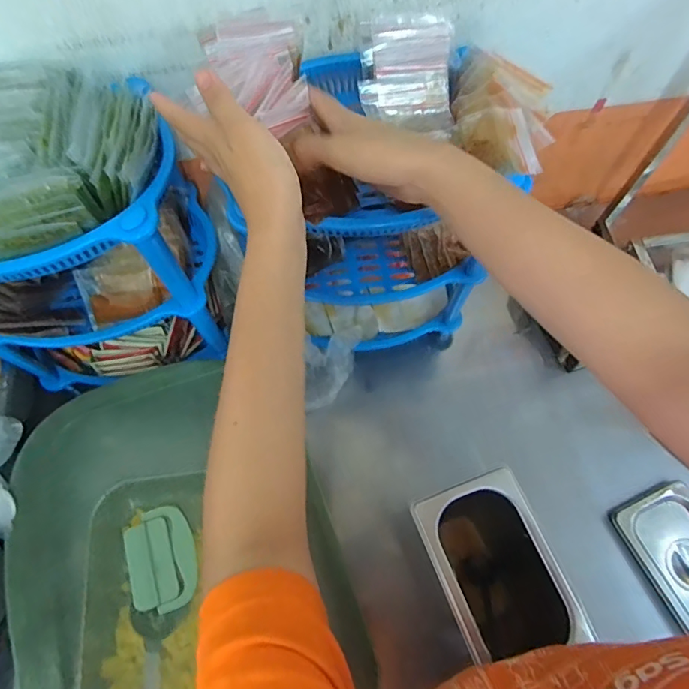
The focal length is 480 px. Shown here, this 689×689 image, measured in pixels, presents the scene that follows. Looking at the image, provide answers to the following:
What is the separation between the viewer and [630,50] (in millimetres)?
530

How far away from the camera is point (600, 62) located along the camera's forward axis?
1.764ft

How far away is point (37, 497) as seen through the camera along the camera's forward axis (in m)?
0.51

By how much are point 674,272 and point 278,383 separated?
67.0 centimetres

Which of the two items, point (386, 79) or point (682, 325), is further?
point (386, 79)

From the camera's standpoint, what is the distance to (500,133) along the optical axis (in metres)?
0.41

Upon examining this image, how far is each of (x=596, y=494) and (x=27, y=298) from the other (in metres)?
0.71

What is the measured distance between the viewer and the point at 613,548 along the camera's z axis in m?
0.57

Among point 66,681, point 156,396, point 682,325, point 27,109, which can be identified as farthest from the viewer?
point 156,396

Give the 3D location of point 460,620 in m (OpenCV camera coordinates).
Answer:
(0.105, 0.250, 0.432)

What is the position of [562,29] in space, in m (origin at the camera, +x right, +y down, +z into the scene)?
(0.225, -0.325, 0.491)

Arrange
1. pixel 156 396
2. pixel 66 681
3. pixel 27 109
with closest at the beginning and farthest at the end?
pixel 27 109 < pixel 66 681 < pixel 156 396

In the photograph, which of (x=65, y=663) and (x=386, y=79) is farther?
(x=65, y=663)

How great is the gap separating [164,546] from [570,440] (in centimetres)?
49.7

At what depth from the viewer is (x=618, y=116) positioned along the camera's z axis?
616 millimetres

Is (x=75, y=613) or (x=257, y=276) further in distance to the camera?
(x=75, y=613)

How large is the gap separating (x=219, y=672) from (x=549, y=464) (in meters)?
0.49

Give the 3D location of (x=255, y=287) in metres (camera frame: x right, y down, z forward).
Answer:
(-0.059, -0.038, 0.318)

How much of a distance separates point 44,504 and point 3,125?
375mm

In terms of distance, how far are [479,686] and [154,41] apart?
0.57 metres

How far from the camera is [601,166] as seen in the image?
2.280ft

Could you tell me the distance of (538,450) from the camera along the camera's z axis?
2.035ft

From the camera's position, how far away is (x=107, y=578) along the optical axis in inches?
21.63
